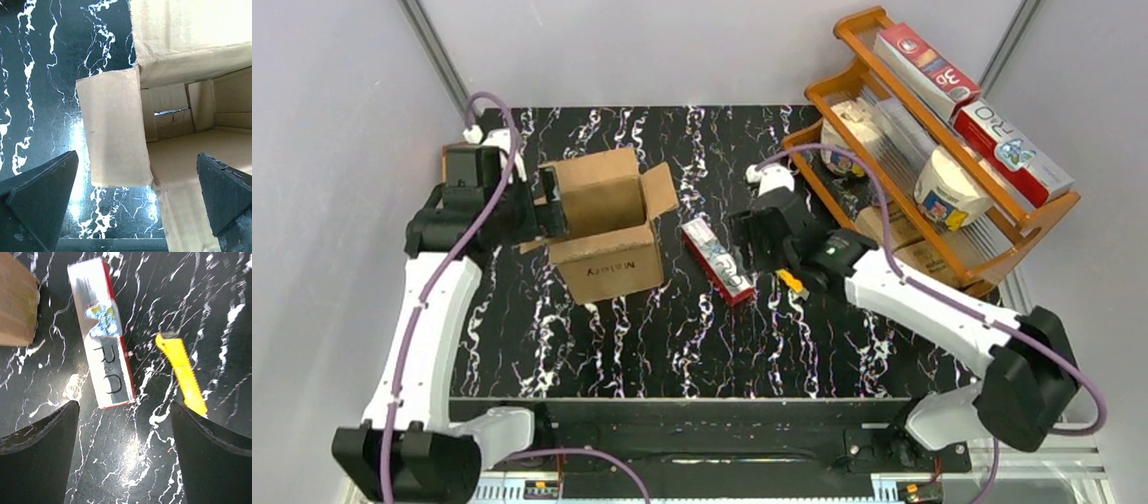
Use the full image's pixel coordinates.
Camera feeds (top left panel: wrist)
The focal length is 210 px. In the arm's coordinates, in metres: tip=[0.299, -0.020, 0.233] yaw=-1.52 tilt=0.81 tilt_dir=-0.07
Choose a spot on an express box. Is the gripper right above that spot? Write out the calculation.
Express box: at (233, 148)
Going straight down, the gripper lands at: (134, 153)
Offset right in the image ≈ 0.120 m
Offset up in the image ≈ -0.007 m, after correcting for the viewing angle (in raw pixels, the point is above the landing spot)
Image right, in the arm's axes = (cos(yaw), sin(yaw)) = (cos(-1.52), sin(-1.52)) = (0.051, -0.999)
Image up, in the arm's axes = (-sin(yaw), cos(yaw)) = (0.999, 0.051)
Move = offset right * image right + offset up * image up = 0.120 * (0.051, -0.999) + (-0.007) * (0.999, 0.051) = (-0.001, -0.120) m
Target = tip + move = (0.299, -0.020) + (-0.001, -0.120) = (0.298, -0.140) m
Distance to move = sqrt((-0.001)^2 + (-0.120)^2) = 0.120 m
Lined up (within 0.02 m)? 0.120 >= 0.02, so no
